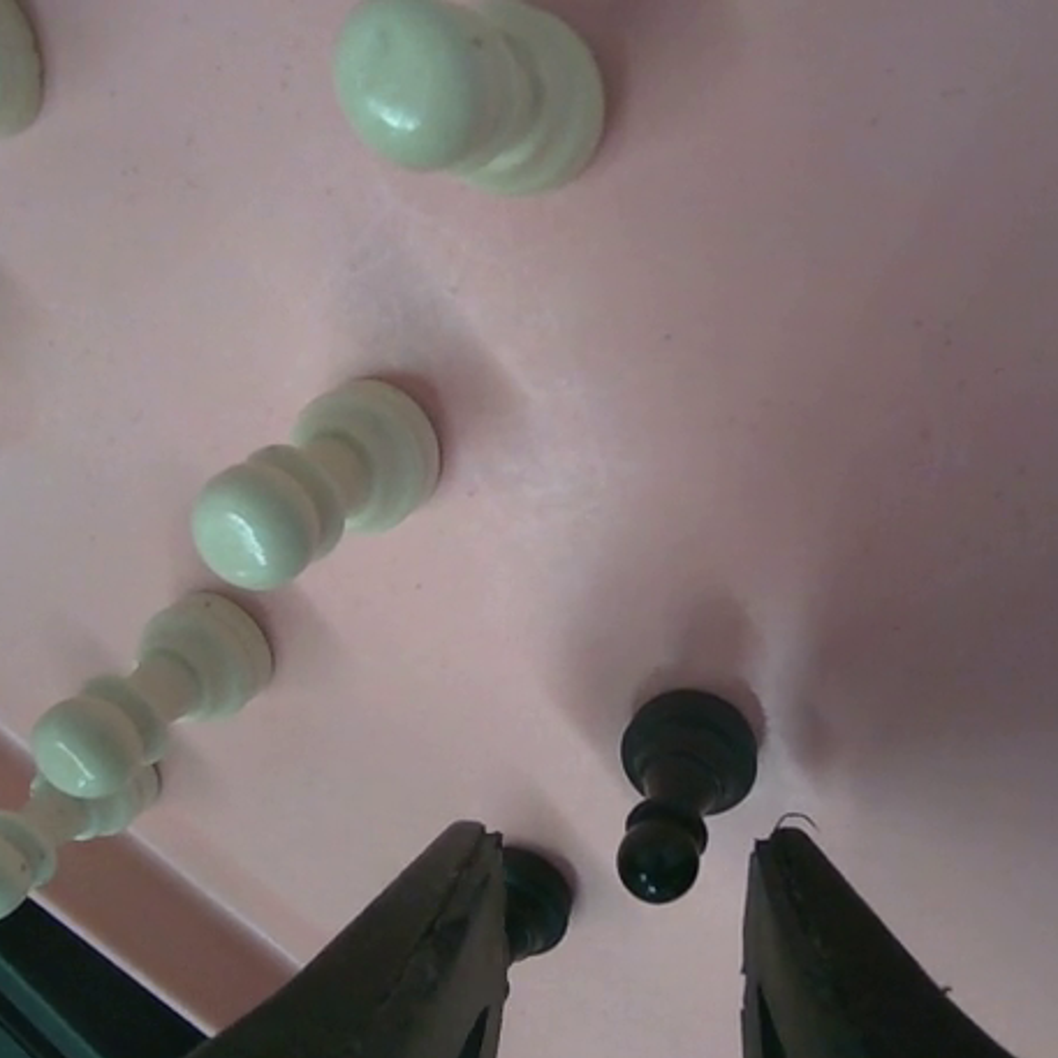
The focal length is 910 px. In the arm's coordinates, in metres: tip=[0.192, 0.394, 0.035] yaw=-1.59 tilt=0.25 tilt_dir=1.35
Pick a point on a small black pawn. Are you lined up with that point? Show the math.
Small black pawn: at (686, 746)
Going straight down, the gripper lands at: (634, 875)
Gap right in the image ≈ 0.004 m
Gap up in the image ≈ 0.010 m
Image right, in the arm's axes = (cos(yaw), sin(yaw)) = (cos(-1.59), sin(-1.59)) = (-0.019, -1.000)
Image up, in the arm's axes = (-sin(yaw), cos(yaw)) = (1.000, -0.019)
Move = gap right * image right + gap up * image up = 0.004 * (-0.019, -1.000) + 0.010 * (1.000, -0.019) = (0.010, -0.004) m
New position = tip + move = (0.192, 0.394) + (0.010, -0.004) = (0.202, 0.390) m
Distance to move = sqrt(0.010^2 + (-0.004)^2) = 0.011 m
Lined up (within 0.02 m)? 0.011 < 0.02, so yes
